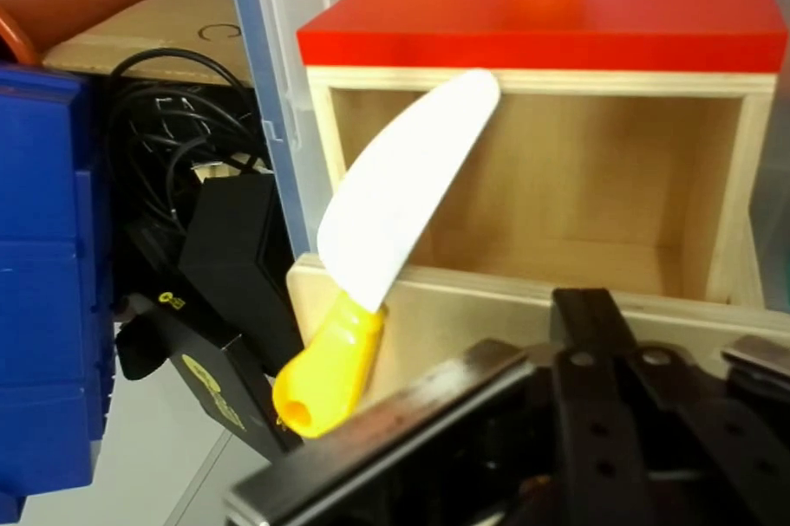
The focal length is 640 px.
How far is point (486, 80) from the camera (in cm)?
15.0
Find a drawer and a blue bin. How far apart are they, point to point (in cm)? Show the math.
Drawer: pixel (577, 191), depth: about 26.3 cm
Blue bin: pixel (1, 285), depth: about 44.4 cm
Difference in the image plane: about 37.6 cm
Depth difference = 44.4 - 26.3 = 18.1 cm
Straight-line distance = sqrt(difference in the image plane^2 + depth difference^2) = sqrt(37.6^2 + 18.1^2) = 41.7 cm
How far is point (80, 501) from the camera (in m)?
1.02
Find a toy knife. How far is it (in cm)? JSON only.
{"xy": [408, 191], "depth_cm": 15.9}
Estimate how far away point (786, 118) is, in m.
0.24
